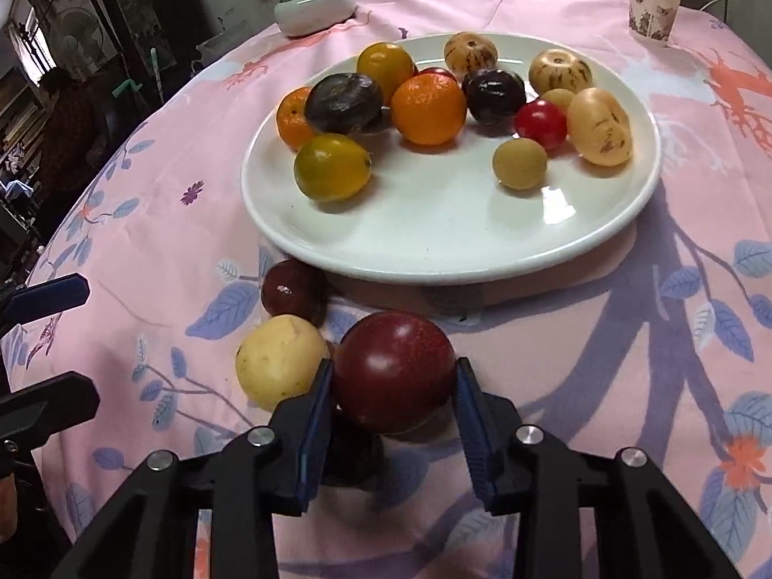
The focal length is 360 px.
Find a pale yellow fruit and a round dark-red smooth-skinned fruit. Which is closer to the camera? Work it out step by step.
Pale yellow fruit: pixel (277, 359), depth ~ 12.1 cm
Round dark-red smooth-skinned fruit: pixel (393, 361), depth ~ 10.0 cm
Depths: 10.0 < 12.1
Closer: round dark-red smooth-skinned fruit
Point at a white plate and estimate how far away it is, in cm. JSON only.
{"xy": [432, 217], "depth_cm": 17.7}
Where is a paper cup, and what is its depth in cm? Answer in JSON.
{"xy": [651, 25], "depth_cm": 24.9}
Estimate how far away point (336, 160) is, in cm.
17.3
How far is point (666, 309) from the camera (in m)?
0.127
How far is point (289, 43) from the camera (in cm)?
46.5
